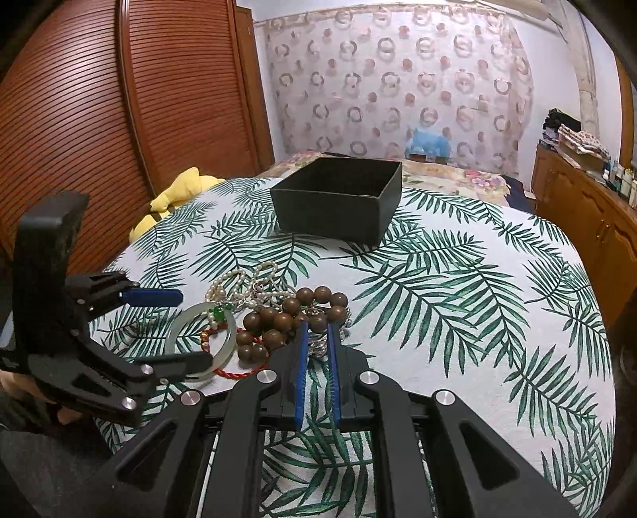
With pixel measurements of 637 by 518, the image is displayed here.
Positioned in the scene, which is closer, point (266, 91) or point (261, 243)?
point (261, 243)

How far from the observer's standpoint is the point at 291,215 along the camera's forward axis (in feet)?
0.919

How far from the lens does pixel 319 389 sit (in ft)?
0.488

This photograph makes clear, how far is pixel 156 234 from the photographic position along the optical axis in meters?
0.367

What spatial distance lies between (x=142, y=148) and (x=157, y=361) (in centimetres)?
101.1

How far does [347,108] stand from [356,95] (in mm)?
152

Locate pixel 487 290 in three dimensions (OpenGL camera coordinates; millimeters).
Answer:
(157, -20, -185)

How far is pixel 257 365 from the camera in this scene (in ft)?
0.549

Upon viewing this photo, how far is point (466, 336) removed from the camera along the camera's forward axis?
0.516 feet

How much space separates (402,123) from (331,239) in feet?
6.515

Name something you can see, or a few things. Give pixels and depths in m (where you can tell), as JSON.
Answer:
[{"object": "black box", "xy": [339, 207], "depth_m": 0.242}, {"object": "wooden bead bracelet", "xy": [287, 315]}]

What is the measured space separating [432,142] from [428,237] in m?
1.895

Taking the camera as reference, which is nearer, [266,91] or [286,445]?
[286,445]

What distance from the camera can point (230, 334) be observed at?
0.585ft

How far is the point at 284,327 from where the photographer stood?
16.3 centimetres

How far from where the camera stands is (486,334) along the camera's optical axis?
0.155 metres

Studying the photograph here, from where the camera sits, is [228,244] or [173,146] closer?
[228,244]

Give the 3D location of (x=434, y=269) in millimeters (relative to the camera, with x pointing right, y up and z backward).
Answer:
(113, -1, -217)
